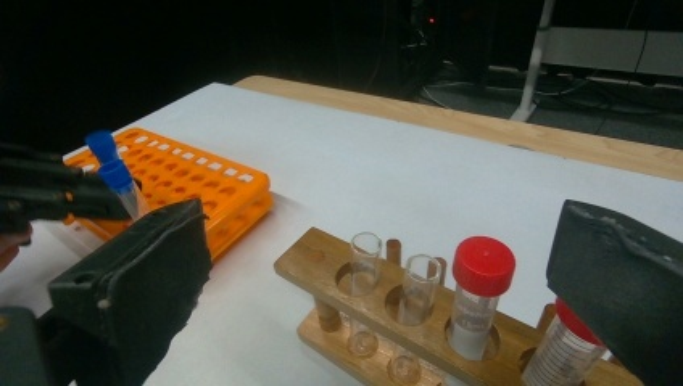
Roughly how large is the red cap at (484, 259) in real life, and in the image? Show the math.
Real size ≈ 2.1 cm
Opposite edges: (476, 293), (490, 238)
Size in the image = sqrt((490 - 476)^2 + (293 - 238)^2) = 57 px
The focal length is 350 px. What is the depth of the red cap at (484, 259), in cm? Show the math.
Distance from the camera = focal length * real size / size in the image = 350 * 2.1 / 57 = 12.9 cm
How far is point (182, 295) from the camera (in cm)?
7.4
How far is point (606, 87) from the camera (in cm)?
173.7
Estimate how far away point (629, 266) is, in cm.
6.4
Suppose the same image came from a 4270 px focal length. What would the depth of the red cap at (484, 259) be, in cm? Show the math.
Distance from the camera = focal length * real size / size in the image = 4270 * 2.1 / 57 = 157.3 cm
